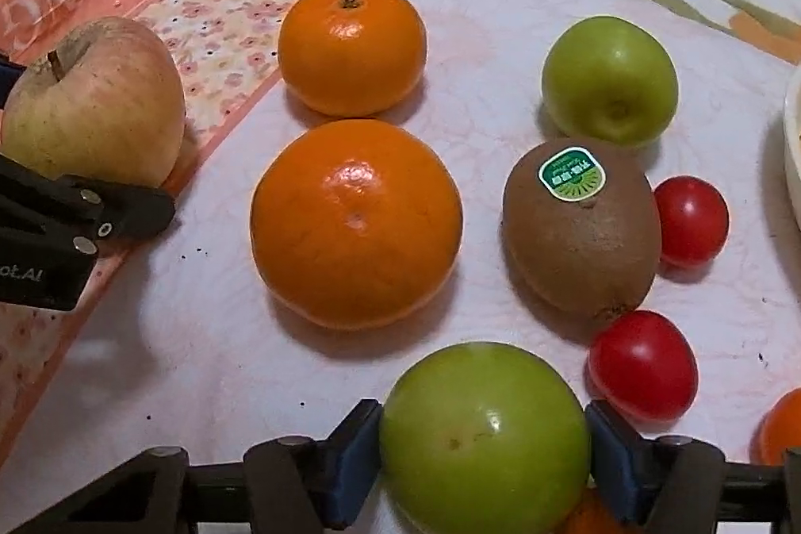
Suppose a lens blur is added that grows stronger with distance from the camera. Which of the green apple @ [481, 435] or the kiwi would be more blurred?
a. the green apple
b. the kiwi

b. the kiwi

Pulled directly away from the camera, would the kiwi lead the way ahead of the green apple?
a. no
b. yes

b. yes

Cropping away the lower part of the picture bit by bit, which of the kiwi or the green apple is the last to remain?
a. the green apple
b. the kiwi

b. the kiwi

